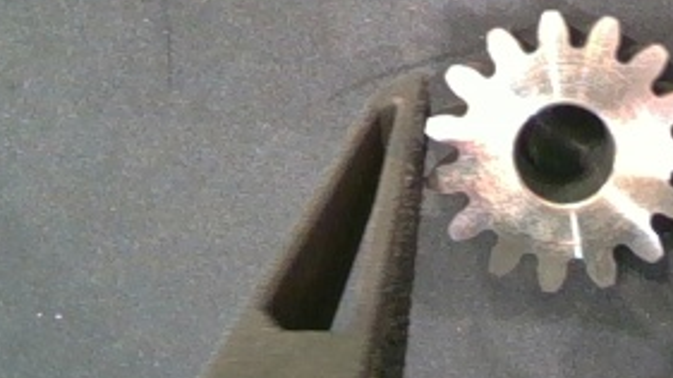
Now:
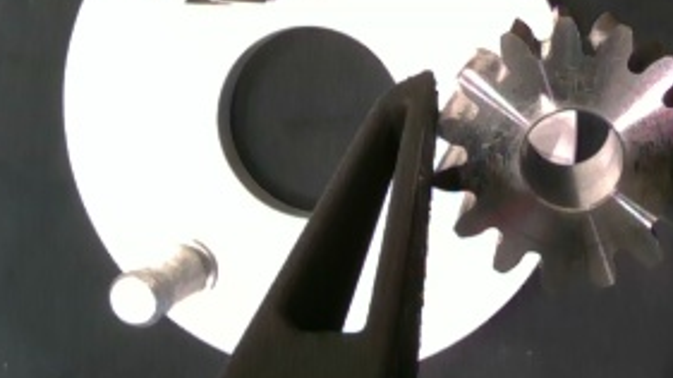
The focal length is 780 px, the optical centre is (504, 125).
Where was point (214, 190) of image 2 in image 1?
out of view
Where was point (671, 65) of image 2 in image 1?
moved
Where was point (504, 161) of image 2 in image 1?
moved
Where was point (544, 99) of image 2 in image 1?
moved
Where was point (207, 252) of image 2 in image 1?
out of view
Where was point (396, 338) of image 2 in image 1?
on the gripper
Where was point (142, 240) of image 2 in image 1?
out of view
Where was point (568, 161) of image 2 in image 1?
moved
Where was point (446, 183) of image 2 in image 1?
on the gripper
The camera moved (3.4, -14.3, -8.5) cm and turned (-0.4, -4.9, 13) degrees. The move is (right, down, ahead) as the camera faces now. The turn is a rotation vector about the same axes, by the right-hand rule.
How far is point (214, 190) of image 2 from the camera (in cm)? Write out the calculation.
In image 1: out of view, so can't triangulate
Depth by eye ~ 20.0 cm
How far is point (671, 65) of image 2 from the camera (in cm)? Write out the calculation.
In image 1: it moved, so can't triangulate
Depth by eye ~ 11.4 cm
